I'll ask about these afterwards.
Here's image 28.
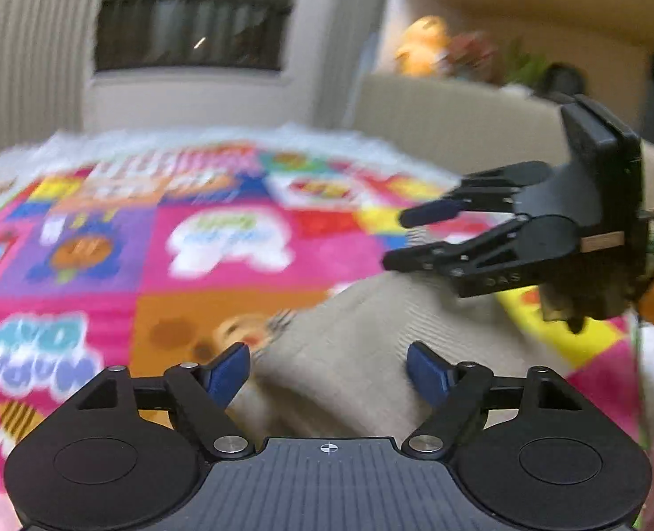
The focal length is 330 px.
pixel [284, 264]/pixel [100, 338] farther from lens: pixel [284, 264]
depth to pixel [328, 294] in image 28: 13 in
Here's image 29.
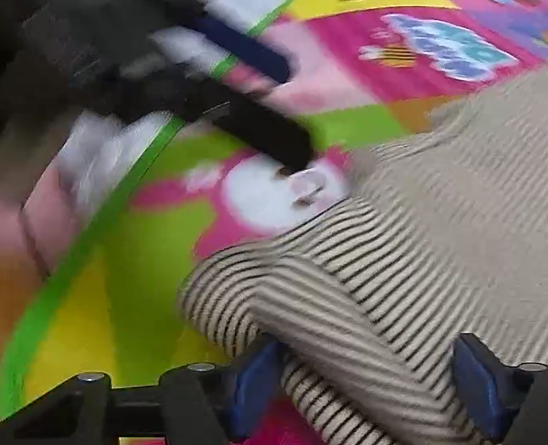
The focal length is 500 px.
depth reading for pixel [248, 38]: 10 in
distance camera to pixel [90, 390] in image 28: 3 in
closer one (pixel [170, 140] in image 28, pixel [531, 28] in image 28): pixel [170, 140] in image 28
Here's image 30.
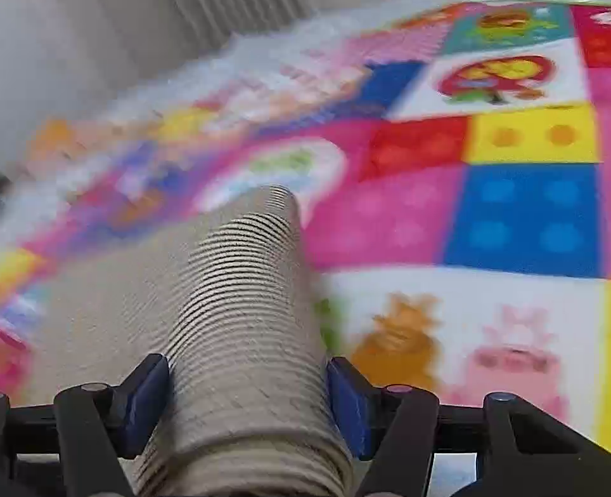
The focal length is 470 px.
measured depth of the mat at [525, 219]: 10 in
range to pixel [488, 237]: 10 in
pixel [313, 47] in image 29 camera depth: 17 in
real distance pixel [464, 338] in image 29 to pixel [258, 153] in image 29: 4 in
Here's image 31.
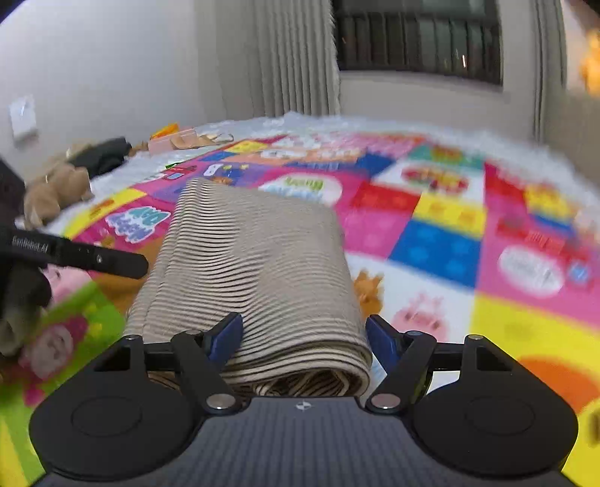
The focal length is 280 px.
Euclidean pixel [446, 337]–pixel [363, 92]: 84 in
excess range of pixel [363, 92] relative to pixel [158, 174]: 48 in
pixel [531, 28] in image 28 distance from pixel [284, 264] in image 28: 66 in
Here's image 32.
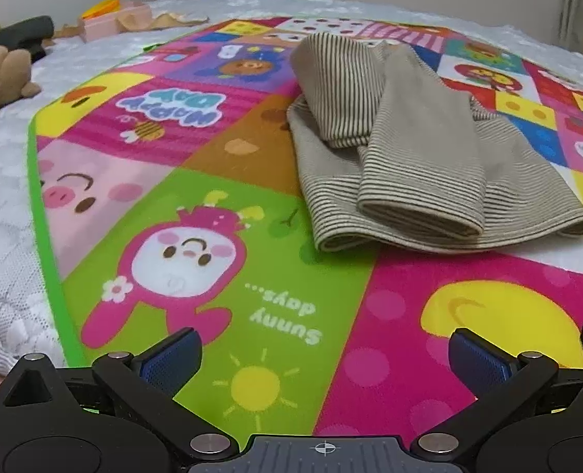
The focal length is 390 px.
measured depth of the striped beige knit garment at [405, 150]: 11 in
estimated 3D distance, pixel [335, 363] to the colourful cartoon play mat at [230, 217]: 5 in
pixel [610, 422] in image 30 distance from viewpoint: 6 in
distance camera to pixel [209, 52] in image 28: 68 in
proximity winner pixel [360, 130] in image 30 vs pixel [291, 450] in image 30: pixel [291, 450] in image 30
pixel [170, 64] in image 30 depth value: 81 in
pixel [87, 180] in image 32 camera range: 13 in
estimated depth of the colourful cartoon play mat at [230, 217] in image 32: 11 in
